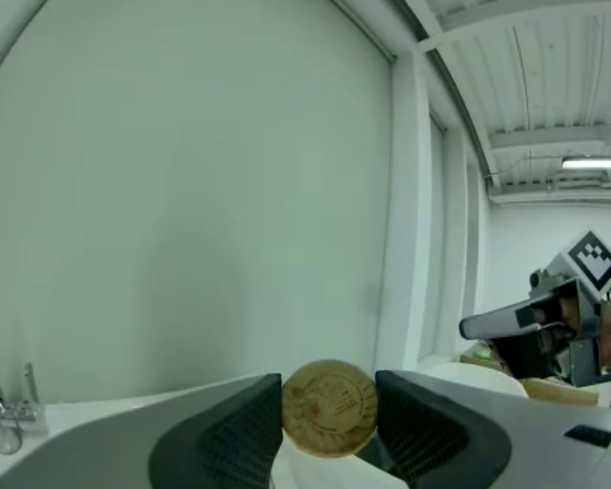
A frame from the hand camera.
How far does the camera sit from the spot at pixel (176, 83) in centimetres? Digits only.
48.9
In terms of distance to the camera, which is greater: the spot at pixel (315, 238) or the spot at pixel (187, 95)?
spot at pixel (315, 238)
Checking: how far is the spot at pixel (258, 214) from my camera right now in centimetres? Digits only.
66.2
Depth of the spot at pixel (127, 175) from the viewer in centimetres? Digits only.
43.2
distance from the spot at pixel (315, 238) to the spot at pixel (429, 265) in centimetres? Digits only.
112.3
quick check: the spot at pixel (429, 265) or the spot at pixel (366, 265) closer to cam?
spot at pixel (366, 265)
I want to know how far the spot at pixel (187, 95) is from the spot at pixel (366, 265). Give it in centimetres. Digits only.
92.3
